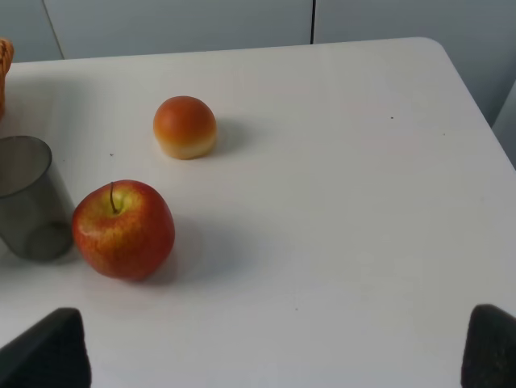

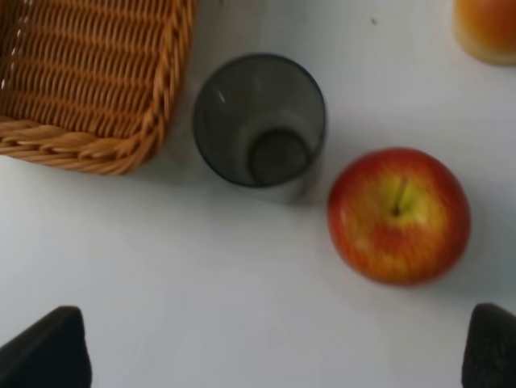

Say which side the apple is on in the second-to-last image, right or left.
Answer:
left
